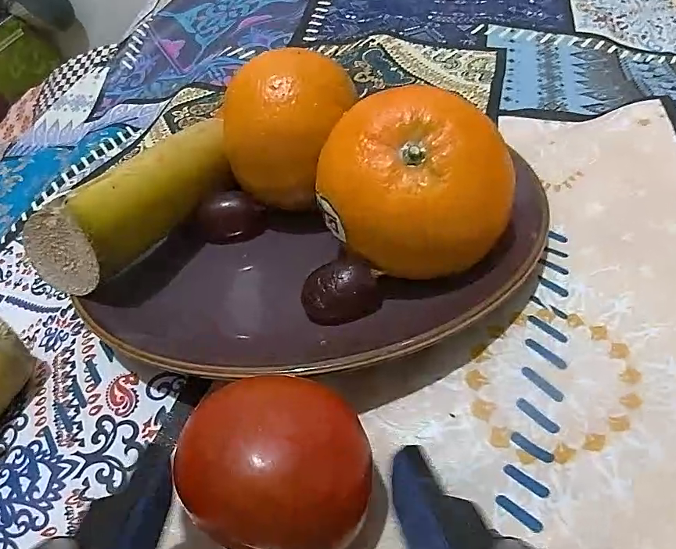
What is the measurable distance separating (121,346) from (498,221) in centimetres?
11.9

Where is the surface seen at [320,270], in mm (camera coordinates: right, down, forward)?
(-6, -1, 153)

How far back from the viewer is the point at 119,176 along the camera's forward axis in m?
0.161

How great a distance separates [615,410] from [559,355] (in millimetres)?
25

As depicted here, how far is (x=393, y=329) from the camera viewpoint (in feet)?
0.439

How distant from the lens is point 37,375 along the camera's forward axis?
15.9 centimetres

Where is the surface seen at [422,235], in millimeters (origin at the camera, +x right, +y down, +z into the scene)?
(24, -11, 136)

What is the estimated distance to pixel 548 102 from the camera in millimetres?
234

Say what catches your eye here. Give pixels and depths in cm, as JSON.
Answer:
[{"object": "oranges", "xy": [415, 182], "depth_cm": 13.3}, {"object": "red apple", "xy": [274, 471], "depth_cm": 8.6}]

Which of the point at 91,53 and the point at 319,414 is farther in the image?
the point at 91,53

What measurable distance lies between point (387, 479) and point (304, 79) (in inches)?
5.42

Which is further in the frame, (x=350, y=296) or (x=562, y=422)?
(x=350, y=296)

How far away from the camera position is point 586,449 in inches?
4.37

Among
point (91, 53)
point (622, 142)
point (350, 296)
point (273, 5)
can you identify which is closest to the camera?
point (350, 296)

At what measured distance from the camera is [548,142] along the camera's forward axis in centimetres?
20.4

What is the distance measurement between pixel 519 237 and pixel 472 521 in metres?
0.103

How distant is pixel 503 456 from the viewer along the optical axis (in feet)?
0.382

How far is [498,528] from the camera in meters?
0.102
